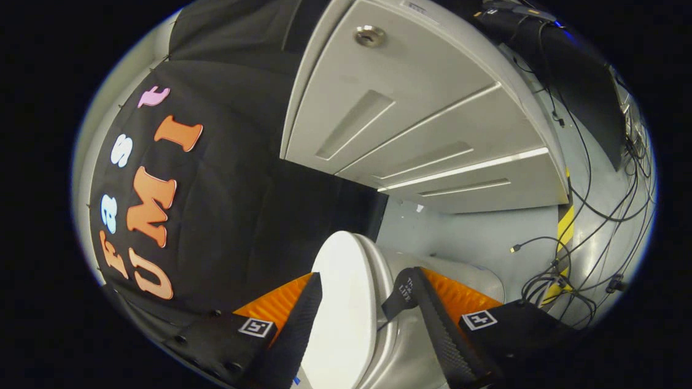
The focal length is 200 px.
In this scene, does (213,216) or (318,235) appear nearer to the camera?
(213,216)

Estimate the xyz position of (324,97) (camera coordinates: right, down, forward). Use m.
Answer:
(-0.025, -0.116, 0.188)

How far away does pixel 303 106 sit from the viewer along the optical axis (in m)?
0.214

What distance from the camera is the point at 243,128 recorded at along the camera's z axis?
940 millimetres

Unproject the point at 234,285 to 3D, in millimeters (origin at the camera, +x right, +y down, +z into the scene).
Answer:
(-690, 620, 967)

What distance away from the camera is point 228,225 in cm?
94.2

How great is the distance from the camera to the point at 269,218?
1041 mm

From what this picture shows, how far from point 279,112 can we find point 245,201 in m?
0.589

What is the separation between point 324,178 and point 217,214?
2.153 ft

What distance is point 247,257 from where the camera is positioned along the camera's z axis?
995 mm

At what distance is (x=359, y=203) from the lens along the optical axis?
1.282 metres

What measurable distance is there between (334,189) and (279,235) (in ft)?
1.460

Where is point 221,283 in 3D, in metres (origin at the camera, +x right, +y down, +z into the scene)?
(-0.770, 0.608, 0.926)

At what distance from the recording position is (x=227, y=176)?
0.930 m

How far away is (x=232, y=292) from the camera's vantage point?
96.1 cm

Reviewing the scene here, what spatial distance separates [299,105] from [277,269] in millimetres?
1129

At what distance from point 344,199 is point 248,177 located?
58.3 centimetres

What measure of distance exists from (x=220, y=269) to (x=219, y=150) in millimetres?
753

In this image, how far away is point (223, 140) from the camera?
90.3cm
